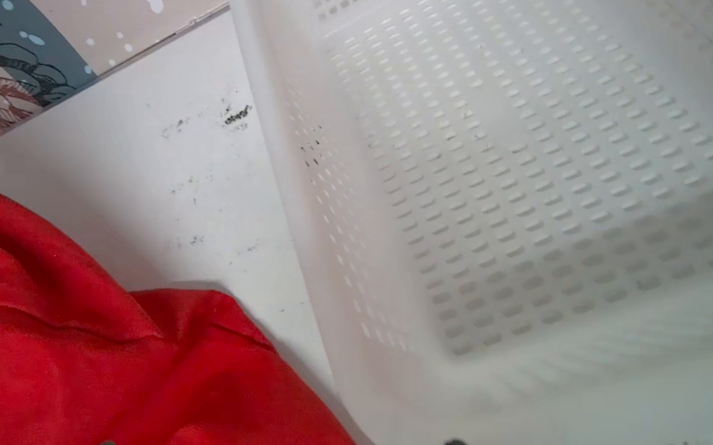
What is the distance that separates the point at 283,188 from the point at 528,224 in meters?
0.15

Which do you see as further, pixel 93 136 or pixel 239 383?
pixel 93 136

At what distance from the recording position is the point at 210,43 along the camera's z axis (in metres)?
0.41

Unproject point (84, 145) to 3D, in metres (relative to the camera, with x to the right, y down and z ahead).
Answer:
(-0.288, -0.077, 0.399)

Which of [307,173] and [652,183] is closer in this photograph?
[307,173]

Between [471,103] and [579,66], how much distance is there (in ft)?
0.22

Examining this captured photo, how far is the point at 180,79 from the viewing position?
0.40 metres

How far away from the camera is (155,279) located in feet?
1.02

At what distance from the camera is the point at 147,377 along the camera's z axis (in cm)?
26.1

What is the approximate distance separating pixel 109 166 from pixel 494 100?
343mm

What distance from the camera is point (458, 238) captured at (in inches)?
10.85

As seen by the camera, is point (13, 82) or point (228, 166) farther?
point (13, 82)

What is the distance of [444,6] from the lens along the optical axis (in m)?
0.35

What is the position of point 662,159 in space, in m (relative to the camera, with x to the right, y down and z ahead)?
(0.165, -0.033, 0.267)

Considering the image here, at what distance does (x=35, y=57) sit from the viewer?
43.6 cm

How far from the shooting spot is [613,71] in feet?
0.97

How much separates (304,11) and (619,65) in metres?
0.23

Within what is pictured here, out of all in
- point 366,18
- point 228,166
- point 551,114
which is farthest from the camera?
point 366,18

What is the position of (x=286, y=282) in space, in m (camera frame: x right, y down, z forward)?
(-0.050, 0.039, 0.288)

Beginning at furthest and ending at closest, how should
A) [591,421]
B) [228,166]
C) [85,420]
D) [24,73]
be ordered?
[24,73]
[228,166]
[85,420]
[591,421]

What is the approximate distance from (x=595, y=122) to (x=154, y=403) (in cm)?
32.5

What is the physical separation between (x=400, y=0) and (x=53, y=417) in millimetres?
395

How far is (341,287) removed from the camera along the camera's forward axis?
0.565 feet
